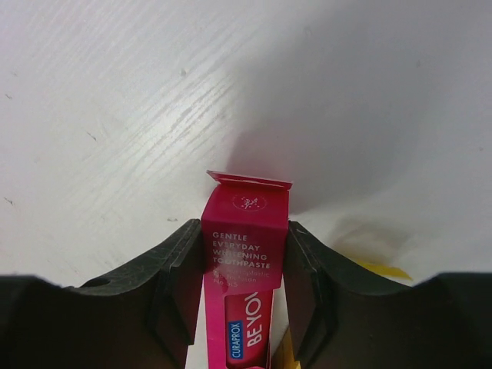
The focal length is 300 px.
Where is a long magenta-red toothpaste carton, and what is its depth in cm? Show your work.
Position in the image: (244, 218)
Endpoints: (206, 269), (280, 279)
Size in the image = sqrt((280 - 206)^2 + (279 - 269)^2) = 75 px
Actual size: about 3.2 cm
Depth = focal length * actual size / size in the image = 300 * 3.2 / 75 = 12.8 cm
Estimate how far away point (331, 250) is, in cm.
10.0
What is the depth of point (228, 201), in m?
0.130
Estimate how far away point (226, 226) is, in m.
0.119
